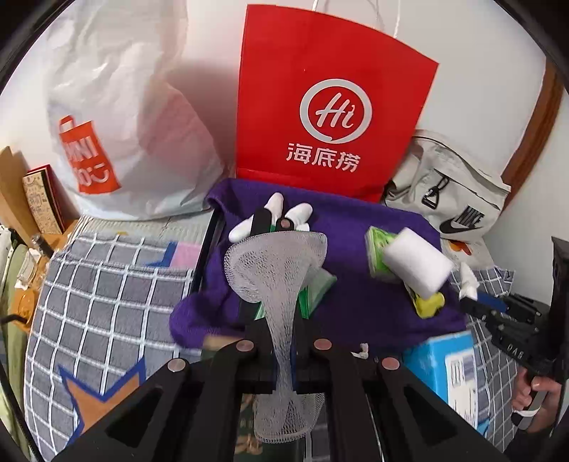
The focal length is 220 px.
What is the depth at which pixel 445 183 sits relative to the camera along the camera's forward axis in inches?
10.93

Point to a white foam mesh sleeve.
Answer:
(274,267)

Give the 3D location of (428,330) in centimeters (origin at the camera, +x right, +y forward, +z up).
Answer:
(19.3, 22.3, -10.9)

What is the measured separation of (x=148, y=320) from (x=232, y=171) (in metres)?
0.227

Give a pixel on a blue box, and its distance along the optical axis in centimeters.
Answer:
(448,370), 14.7 centimeters

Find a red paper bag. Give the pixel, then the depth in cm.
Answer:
(330, 106), 20.5 cm

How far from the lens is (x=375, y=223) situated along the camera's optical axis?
31.7 cm

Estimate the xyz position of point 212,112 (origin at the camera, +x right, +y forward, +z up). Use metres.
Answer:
(-0.107, 0.284, 0.210)

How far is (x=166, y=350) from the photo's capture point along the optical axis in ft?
0.583

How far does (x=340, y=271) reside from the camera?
0.265 meters

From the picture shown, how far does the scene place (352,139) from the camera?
23.8 centimetres

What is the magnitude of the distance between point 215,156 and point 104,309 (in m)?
0.242

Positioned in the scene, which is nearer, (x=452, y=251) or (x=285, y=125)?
(x=285, y=125)

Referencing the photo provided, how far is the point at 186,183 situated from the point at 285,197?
5.26 inches

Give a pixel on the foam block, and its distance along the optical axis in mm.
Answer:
(416,263), 210 mm

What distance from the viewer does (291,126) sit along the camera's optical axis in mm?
229

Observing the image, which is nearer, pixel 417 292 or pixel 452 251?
pixel 417 292

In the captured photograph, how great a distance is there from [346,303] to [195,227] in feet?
0.702

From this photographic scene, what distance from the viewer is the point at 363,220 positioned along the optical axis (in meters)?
0.315

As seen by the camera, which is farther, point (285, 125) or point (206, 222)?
point (206, 222)

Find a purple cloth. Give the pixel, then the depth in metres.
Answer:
(355, 309), 0.238 metres

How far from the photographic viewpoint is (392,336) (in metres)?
0.192

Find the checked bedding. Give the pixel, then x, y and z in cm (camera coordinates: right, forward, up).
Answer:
(106,284), at (-21.2, 20.0, -4.6)
